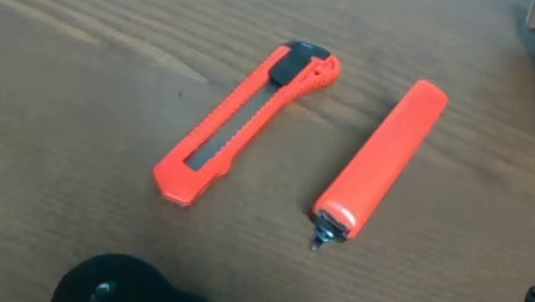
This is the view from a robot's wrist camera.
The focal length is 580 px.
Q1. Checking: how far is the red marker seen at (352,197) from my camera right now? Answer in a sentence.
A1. From where the picture was taken, the red marker seen at (352,197) is about 0.256 meters away.

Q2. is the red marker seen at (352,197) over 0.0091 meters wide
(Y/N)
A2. Y

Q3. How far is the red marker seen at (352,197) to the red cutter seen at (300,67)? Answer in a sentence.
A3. The straight-line distance between the red marker seen at (352,197) and the red cutter seen at (300,67) is 0.096 meters.

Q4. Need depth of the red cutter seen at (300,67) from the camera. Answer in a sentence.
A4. The range from the camera to the red cutter seen at (300,67) is 0.326 meters.

